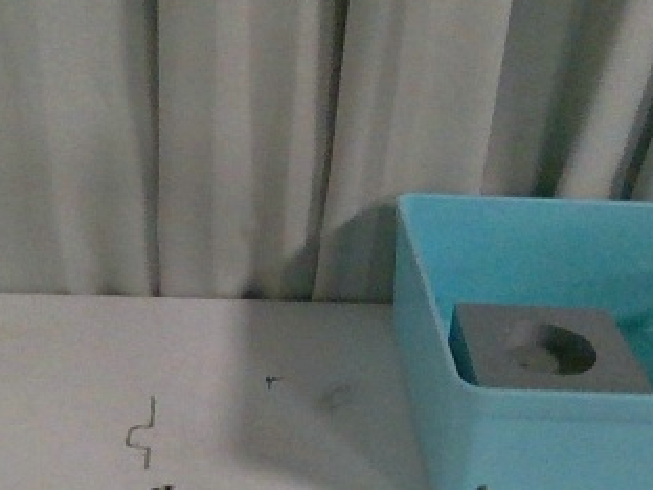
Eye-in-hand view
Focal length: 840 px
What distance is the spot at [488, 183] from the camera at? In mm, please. Roughly 639 millimeters from the viewpoint.
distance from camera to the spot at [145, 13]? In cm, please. The camera is 55.0 centimeters from the spot at [145, 13].
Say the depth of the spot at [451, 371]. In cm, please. 41.5 centimeters.
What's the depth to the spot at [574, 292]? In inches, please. Depth: 25.5 inches.
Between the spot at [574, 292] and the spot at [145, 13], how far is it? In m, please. About 0.368 meters, straight-line.
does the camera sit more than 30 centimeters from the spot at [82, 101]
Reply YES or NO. YES.
